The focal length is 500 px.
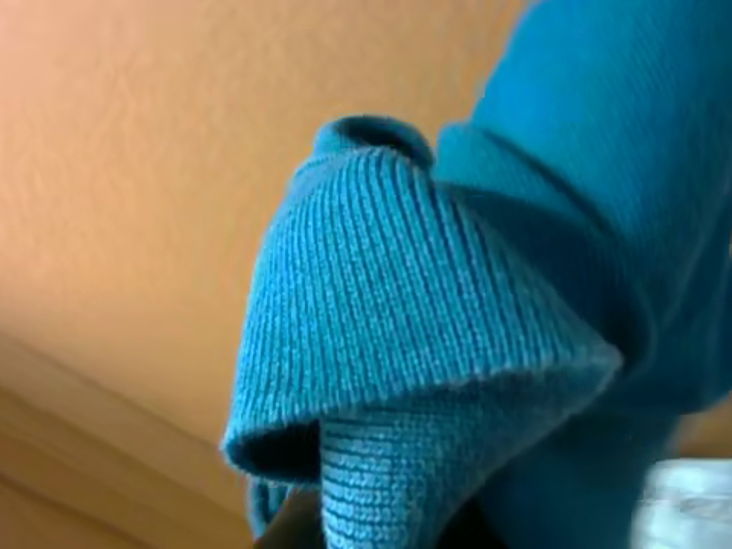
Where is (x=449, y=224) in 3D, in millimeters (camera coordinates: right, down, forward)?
(13, -8, 78)

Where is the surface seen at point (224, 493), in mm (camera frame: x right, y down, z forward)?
(-150, 233, 531)

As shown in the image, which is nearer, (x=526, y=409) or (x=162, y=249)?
(x=526, y=409)

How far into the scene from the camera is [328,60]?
0.215 metres

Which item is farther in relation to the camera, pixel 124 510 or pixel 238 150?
pixel 124 510

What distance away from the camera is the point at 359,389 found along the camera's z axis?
2.81 inches

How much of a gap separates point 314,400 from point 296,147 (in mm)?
197

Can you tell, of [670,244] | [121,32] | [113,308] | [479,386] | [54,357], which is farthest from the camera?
[54,357]

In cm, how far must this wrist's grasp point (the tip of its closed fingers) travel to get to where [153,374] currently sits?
39.7

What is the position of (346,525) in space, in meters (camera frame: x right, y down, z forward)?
(-0.002, 0.032, 0.062)

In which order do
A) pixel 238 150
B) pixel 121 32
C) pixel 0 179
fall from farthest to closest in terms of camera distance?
1. pixel 0 179
2. pixel 238 150
3. pixel 121 32

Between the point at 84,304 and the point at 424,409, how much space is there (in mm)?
382

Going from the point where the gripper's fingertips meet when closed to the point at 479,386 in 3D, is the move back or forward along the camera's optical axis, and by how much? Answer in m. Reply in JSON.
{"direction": "back", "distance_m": 0.023}

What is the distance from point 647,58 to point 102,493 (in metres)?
0.538

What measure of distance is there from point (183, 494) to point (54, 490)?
0.115 meters

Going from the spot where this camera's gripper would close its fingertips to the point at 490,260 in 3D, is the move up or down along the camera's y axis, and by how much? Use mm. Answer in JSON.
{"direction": "up", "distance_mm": 36}

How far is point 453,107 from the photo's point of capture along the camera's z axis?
0.221 meters

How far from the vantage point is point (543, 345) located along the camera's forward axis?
0.232 ft

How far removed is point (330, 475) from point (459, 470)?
0.065 ft

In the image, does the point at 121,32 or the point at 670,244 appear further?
the point at 121,32

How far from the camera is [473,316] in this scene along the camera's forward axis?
7.2cm

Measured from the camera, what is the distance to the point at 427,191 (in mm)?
82

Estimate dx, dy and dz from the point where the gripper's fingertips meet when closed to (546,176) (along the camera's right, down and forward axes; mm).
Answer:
(35, -55, 8)

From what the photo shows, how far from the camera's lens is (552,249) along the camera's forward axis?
0.099m

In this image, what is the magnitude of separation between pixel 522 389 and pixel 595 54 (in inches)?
2.99

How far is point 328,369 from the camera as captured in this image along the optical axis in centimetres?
7.4

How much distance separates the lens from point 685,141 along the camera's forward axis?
99 millimetres
